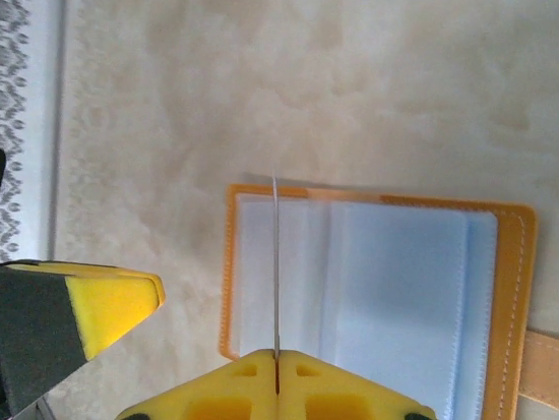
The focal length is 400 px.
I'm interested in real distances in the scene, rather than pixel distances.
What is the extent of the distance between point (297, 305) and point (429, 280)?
0.069 metres

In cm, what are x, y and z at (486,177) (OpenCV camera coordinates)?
(7.2, -1.1, 14.1)

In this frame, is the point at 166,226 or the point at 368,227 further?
the point at 166,226

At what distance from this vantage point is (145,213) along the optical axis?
13.35 inches

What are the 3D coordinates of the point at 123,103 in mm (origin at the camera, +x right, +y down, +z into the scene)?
(-150, -102, 382)

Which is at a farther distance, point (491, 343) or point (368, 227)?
point (368, 227)

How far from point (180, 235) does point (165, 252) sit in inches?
1.09

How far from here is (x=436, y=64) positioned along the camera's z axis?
15.6cm

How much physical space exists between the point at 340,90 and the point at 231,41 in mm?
102

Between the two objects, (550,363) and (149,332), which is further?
(149,332)

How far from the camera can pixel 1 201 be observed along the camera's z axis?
1.850 feet

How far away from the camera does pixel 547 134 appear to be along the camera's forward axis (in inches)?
5.04

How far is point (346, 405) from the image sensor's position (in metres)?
0.070

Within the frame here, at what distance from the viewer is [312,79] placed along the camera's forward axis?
0.665 feet

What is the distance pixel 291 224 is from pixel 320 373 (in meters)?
0.126

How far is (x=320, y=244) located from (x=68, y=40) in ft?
1.693

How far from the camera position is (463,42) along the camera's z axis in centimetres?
14.8

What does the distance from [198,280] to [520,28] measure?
224 mm

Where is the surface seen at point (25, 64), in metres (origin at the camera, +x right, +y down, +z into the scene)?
(-0.363, -0.208, 0.566)

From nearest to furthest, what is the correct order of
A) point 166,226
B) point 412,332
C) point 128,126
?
point 412,332 < point 166,226 < point 128,126

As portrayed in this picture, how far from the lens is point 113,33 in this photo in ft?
1.333

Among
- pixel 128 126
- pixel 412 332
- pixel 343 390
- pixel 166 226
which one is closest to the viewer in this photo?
pixel 343 390

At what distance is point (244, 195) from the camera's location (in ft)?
0.788
